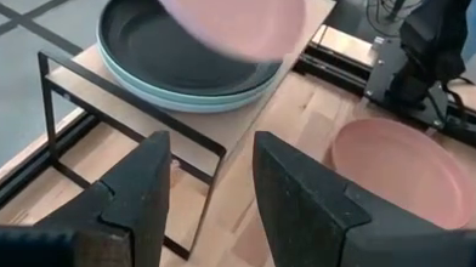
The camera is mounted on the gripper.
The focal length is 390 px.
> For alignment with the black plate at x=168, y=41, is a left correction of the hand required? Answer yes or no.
yes
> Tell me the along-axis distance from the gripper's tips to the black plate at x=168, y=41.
0.327 m
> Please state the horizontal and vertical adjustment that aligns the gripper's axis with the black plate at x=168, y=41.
left 0.026 m, then down 0.053 m
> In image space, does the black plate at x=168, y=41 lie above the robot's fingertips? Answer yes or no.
yes
